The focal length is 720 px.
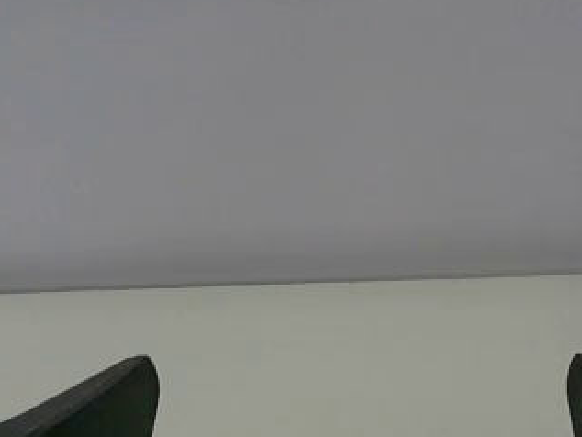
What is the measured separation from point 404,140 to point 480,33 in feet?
0.470

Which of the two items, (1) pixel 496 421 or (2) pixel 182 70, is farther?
(2) pixel 182 70

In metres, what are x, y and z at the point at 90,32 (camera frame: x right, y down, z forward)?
(-0.220, -0.206, 0.848)

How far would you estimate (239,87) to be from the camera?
2.760ft

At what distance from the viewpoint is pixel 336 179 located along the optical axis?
87.3 cm

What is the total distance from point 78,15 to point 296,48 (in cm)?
24.4

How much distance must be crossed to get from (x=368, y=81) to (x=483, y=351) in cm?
32.0

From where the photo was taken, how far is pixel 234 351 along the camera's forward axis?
0.830 m

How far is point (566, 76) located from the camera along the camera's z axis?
2.476ft

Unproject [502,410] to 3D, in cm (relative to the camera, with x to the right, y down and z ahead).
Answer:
(20.2, 18.2, 66.9)

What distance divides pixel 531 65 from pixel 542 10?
2.21 inches

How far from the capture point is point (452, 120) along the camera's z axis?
0.807 m

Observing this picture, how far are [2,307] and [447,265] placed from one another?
596 mm

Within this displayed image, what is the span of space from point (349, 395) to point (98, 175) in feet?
1.430

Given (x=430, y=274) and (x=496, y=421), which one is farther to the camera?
(x=430, y=274)

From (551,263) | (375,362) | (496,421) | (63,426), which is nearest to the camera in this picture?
(63,426)

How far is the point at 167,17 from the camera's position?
820mm

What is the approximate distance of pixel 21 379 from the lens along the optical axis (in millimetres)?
853

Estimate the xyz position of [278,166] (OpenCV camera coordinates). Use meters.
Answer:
(-0.014, -0.064, 0.882)

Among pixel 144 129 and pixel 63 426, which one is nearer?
pixel 63 426

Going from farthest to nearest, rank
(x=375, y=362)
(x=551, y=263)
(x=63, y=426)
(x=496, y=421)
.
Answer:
1. (x=551, y=263)
2. (x=375, y=362)
3. (x=496, y=421)
4. (x=63, y=426)

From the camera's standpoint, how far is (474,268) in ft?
2.934

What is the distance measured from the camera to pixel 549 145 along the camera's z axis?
0.796m
